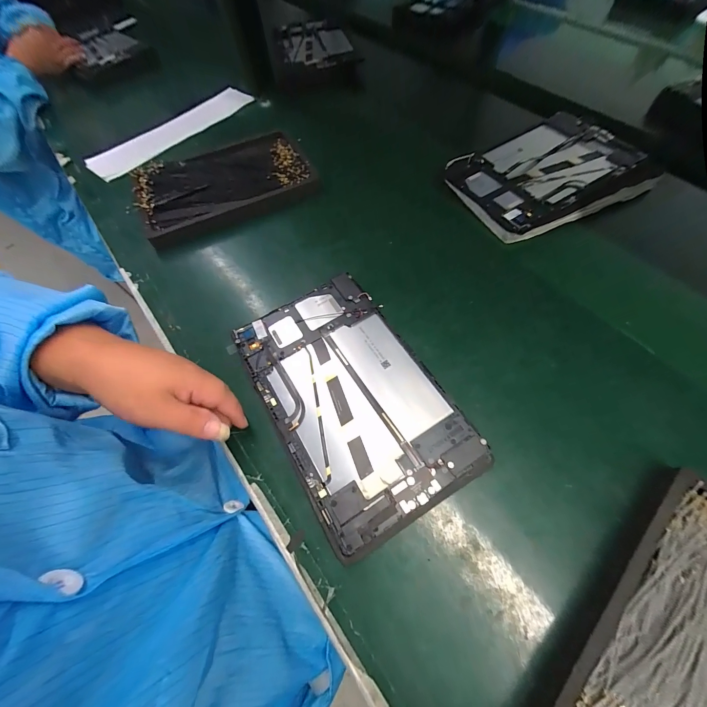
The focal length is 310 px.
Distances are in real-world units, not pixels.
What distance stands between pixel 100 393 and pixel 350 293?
243 millimetres

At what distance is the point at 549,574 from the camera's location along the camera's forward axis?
0.806 feet

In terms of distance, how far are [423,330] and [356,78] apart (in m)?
0.552

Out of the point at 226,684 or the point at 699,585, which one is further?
the point at 226,684

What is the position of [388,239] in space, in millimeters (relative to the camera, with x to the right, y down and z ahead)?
(46, -147, 403)

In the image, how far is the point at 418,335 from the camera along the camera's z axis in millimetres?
338

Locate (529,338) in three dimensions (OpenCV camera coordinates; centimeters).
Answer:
(18.7, -1.6, 32.9)

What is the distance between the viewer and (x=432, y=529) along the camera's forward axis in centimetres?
26.1

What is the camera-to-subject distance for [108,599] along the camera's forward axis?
18.4 cm

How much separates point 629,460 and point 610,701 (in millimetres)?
164

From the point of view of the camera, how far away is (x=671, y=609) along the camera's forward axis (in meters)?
0.212

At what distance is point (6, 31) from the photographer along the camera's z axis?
2.241 ft

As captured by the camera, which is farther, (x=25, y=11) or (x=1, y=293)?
(x=25, y=11)

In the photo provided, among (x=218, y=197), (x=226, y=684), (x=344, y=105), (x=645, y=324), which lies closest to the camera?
(x=226, y=684)

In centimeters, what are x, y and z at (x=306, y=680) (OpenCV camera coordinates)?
(-5.1, 35.6, 33.8)

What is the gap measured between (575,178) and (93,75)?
1.000 meters

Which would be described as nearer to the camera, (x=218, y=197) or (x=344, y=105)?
(x=218, y=197)

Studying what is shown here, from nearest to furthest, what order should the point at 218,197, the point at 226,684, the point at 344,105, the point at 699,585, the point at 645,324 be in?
the point at 699,585 → the point at 226,684 → the point at 645,324 → the point at 218,197 → the point at 344,105

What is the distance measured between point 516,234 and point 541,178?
0.099m

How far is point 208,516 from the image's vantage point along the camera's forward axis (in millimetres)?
286

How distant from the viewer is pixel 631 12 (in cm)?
60.2

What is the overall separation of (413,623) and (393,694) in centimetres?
4.3

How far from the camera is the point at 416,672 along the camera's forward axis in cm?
22.5
